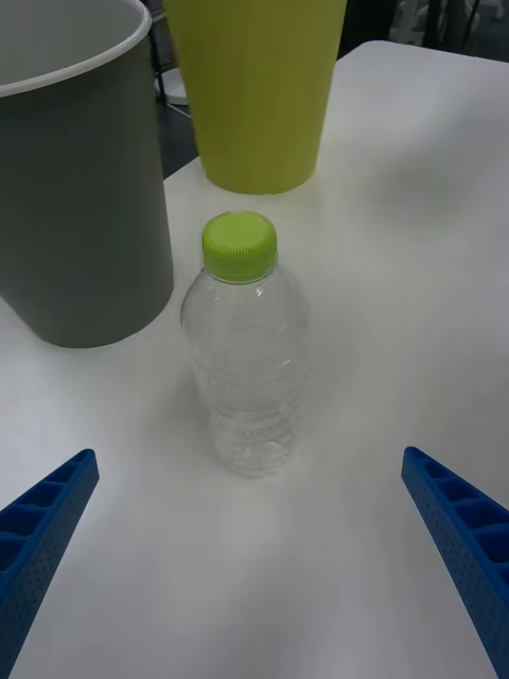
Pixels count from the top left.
Ranking the gray bin near (74, 179) and the green bin near (261, 91) by distance from the camera, which comes out farther? The green bin.
How far does the plastic bottle near (247, 349) sit from the gray bin near (74, 179), in centimeters? Around 16.7 cm.
Camera distance of the plastic bottle near (247, 349), in centimeters? Around 19.2 cm.
How far does the camera sit from the point at (476, 158), in centimeters? Around 57.8 cm.
From this vantage point, how far off is the point at (140, 171), in centimeters? Around 30.0 cm.
Tell me the distance from the camera to the point at (30, 239). Give it in centimeters. Around 28.2 cm.
Quick one: depth of the point at (417, 551), in centimeters? Around 28.1 cm.
What's the range from the camera to the point at (207, 550), in centimeters? Around 28.5 cm.
